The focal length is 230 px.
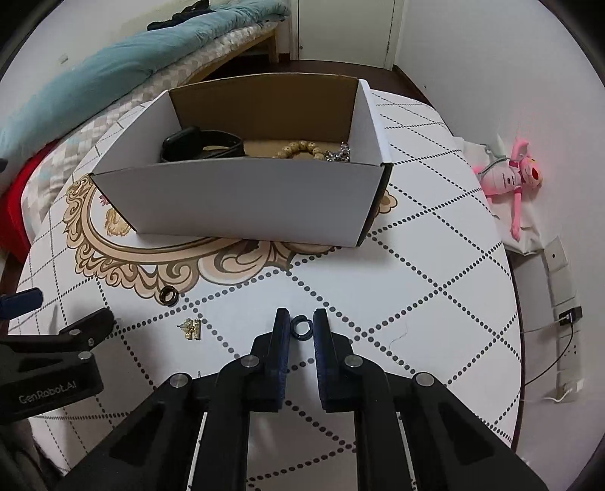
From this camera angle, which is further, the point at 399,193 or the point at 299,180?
the point at 399,193

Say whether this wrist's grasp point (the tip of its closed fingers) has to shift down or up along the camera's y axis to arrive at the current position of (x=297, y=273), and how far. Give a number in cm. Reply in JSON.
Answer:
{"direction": "up", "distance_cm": 2.6}

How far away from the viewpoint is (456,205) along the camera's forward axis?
169 mm

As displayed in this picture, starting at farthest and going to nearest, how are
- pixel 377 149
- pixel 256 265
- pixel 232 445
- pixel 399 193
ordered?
pixel 399 193
pixel 256 265
pixel 377 149
pixel 232 445

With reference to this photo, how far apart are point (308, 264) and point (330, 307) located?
30mm

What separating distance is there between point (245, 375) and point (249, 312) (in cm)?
6.6

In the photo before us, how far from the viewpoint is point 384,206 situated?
16.6cm

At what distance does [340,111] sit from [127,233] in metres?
0.209

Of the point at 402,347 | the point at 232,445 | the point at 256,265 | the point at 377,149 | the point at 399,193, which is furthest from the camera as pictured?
the point at 399,193

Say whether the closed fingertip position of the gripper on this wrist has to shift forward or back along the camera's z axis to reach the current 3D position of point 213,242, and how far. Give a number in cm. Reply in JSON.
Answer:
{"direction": "forward", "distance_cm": 2.3}

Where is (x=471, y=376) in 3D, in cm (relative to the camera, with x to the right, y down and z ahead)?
(11.0, 7.8, 10.6)

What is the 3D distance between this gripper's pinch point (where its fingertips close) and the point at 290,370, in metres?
0.029

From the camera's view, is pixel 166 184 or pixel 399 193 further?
pixel 399 193

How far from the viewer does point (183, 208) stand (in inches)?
4.90

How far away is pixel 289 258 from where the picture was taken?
14.6 centimetres

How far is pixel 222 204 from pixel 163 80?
0.598m

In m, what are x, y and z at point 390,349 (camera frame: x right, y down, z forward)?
(0.051, 0.053, 0.119)

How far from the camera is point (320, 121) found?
181 mm

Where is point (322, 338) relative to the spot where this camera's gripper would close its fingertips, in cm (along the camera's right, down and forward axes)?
(0.7, -0.5, -4.2)

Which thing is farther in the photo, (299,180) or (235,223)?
(235,223)

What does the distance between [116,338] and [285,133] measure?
0.220 metres

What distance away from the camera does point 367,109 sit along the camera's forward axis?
115mm

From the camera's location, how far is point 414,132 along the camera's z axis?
0.221 m

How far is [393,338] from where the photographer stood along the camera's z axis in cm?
12.2

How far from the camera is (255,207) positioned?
12.0cm

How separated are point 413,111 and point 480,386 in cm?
32.8

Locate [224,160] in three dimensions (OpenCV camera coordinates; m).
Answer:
(-0.033, -0.042, 0.091)
